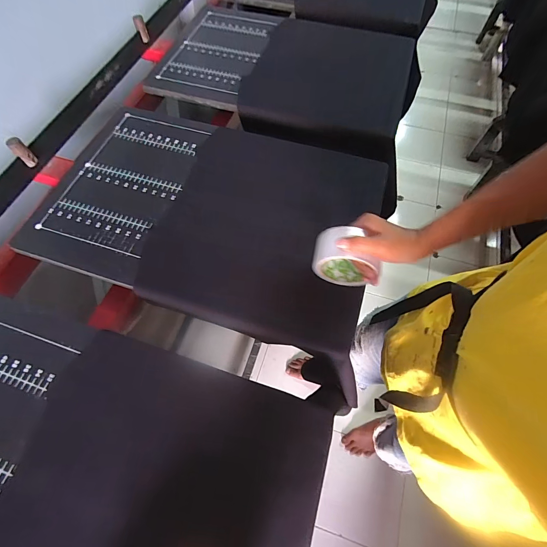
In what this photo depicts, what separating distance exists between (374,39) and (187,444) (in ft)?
3.34

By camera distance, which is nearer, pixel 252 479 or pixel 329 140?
pixel 252 479

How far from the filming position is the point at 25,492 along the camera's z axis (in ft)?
1.15

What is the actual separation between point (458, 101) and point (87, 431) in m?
2.41

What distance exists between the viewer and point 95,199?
0.56 m

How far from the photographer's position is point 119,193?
0.57 meters

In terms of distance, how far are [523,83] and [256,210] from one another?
4.029 feet

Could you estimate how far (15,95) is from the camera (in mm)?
1111

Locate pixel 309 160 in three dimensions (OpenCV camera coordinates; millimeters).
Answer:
(65, -214, 600)

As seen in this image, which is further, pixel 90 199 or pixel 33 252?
pixel 90 199

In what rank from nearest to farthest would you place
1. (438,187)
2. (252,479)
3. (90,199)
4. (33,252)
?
(252,479) < (33,252) < (90,199) < (438,187)

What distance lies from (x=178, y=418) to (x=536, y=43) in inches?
60.30

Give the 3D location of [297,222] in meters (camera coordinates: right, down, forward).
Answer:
(0.042, -0.092, 0.569)

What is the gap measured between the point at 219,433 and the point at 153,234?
343mm

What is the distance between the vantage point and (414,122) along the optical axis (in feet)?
6.10

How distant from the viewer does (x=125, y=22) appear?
1.04m

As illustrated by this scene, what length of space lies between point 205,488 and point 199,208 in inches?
17.10

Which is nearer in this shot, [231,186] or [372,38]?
[231,186]

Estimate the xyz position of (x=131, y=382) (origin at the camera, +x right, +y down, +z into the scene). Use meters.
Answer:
(-0.189, 0.144, 0.394)

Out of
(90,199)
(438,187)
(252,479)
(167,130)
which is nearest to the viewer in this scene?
(252,479)

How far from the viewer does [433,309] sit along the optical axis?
1.388 feet

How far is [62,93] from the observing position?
3.826 feet

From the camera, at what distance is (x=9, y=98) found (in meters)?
1.11
